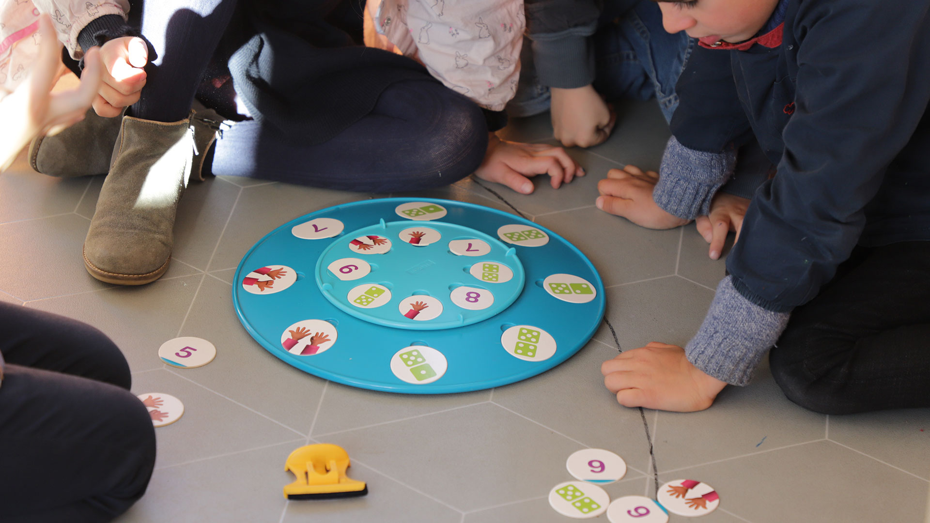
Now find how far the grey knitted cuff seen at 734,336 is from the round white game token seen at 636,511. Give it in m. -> roughly 0.187m
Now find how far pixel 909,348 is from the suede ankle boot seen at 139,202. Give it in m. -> roughly 0.815m
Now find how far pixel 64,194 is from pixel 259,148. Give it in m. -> roughly 0.241m
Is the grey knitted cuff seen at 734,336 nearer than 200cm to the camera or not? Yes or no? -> Yes.
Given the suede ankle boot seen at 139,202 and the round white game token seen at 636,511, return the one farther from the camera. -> That would be the suede ankle boot.
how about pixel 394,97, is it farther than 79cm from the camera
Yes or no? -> Yes.
